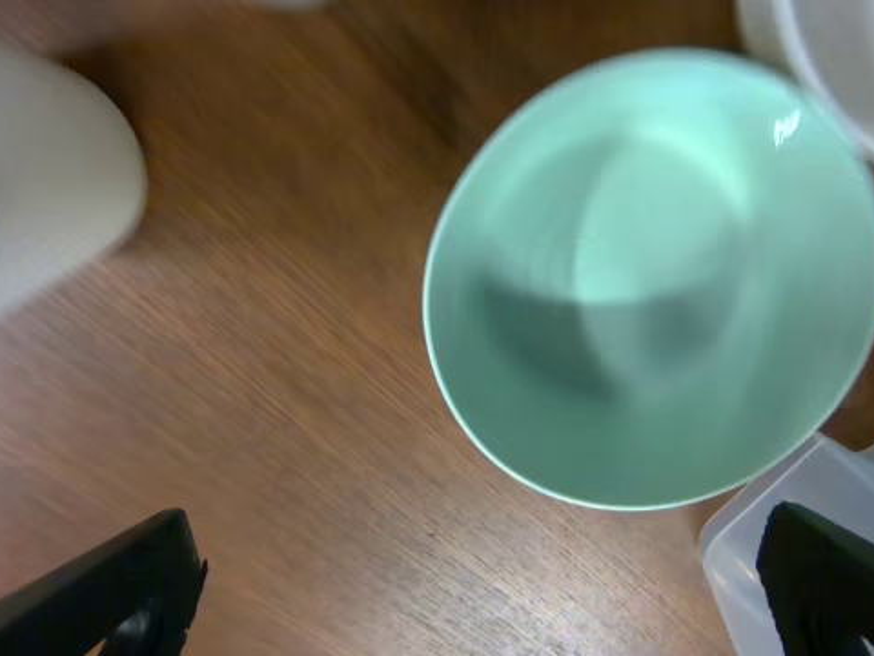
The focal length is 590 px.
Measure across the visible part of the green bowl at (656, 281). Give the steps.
Real size: about 11.8 cm
Edges: (484, 452), (823, 113)
Size in pixels = sqrt((823 - 484)^2 + (452 - 113)^2) = 479 px
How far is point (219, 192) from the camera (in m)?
0.18
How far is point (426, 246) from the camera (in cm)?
19.3
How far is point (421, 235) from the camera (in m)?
0.19
